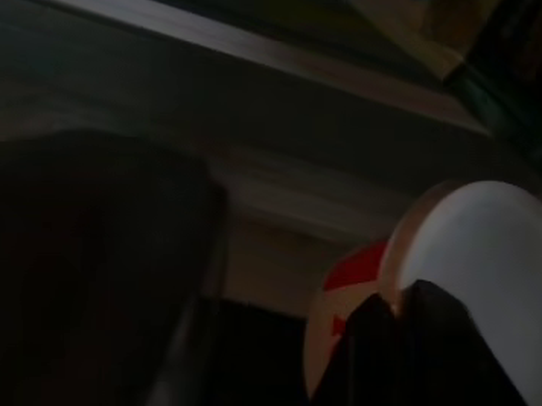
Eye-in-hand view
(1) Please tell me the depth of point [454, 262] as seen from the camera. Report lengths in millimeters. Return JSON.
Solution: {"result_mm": 124}
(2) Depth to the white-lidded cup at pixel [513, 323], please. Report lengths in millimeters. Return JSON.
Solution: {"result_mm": 134}
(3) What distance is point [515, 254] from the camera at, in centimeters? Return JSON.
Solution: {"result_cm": 13.2}
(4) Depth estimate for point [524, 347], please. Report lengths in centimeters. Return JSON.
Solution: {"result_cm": 13.4}
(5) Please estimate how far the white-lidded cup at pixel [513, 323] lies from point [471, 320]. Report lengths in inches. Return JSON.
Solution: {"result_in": 2.1}
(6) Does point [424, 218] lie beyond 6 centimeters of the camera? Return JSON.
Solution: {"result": true}
